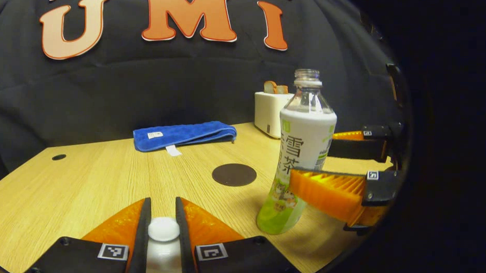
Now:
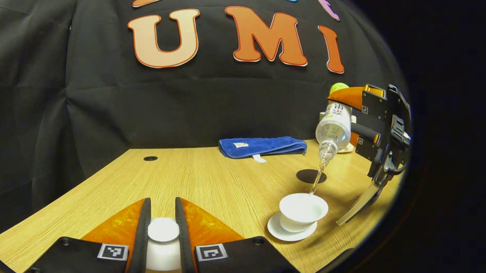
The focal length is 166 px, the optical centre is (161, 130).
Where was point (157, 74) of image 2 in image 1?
[63, 66]
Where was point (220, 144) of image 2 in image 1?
[133, 135]
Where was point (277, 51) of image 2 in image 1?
[197, 27]
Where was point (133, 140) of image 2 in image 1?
[48, 139]
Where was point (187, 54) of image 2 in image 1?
[90, 40]
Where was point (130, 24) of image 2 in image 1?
[41, 18]
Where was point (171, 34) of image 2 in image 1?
[77, 22]
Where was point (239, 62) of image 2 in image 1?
[149, 41]
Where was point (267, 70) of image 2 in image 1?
[184, 49]
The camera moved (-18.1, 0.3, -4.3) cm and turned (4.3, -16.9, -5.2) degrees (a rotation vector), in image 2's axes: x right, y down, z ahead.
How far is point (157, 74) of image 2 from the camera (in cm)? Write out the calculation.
Same point in image 1: (63, 66)
Lens distortion: too large to triangulate
Depth ~ 67.2 cm
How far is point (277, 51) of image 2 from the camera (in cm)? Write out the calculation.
Same point in image 1: (197, 27)
Lens distortion: too large to triangulate
Depth ~ 51.2 cm
